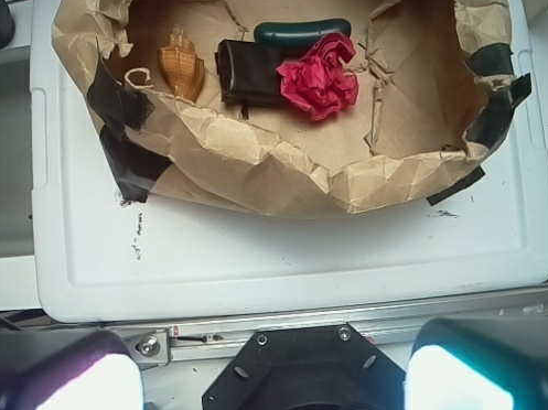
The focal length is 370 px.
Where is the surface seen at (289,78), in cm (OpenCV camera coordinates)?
(1.1, -9.3, 27.2)

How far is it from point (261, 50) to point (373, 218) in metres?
0.154

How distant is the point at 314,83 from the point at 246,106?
5.6cm

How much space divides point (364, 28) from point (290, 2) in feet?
0.212

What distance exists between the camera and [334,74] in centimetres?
27.6

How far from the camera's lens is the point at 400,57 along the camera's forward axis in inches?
11.59

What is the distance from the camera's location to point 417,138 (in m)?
0.285

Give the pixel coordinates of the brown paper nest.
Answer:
[291,169]

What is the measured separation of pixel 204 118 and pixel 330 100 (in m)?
0.122

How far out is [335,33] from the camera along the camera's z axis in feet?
0.907

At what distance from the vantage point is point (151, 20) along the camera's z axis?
289mm

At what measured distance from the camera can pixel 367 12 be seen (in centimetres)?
30.1

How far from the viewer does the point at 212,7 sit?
30.1cm

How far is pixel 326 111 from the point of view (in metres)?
0.282

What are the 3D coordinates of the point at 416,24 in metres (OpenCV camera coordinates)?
(0.114, -0.144, 0.291)
